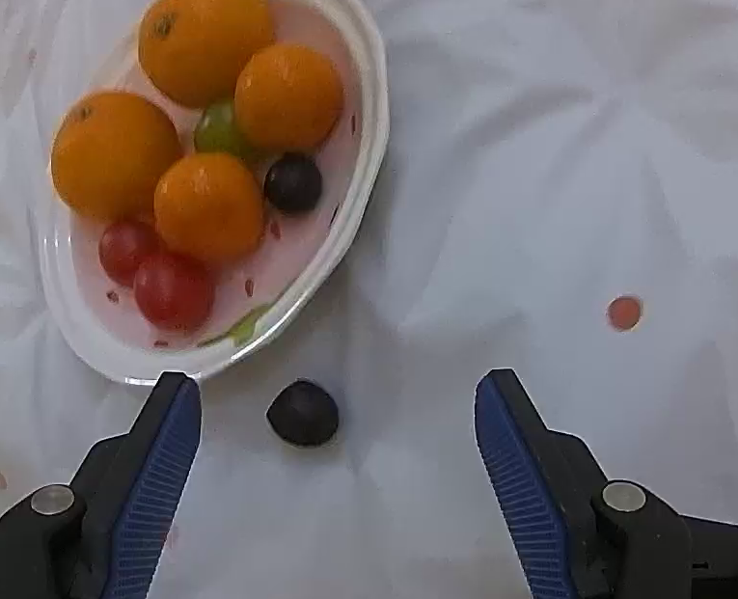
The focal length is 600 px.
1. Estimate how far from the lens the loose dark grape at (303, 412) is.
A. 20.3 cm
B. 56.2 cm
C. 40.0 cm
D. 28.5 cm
A
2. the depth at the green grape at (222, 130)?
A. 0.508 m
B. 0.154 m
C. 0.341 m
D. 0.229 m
D
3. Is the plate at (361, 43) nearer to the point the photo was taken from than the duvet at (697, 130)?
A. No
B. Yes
A
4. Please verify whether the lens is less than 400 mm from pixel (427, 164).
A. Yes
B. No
A
